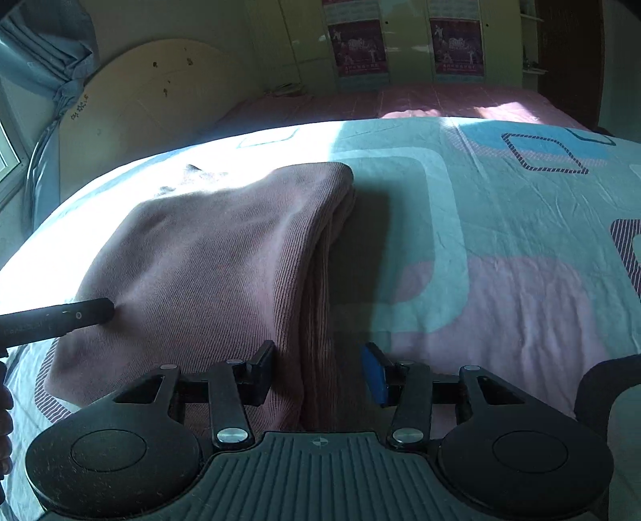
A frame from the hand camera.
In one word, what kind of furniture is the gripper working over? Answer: Bed
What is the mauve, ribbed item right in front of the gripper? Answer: It is a folded piece of knitted fabric, possibly a garment.
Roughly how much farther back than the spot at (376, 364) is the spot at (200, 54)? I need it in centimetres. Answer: ~113.9 centimetres.
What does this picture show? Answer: A black gripper is held in front of a folded, ribbed cloth lying on a patterned bedspread, with a curtain and wall posters in the background.
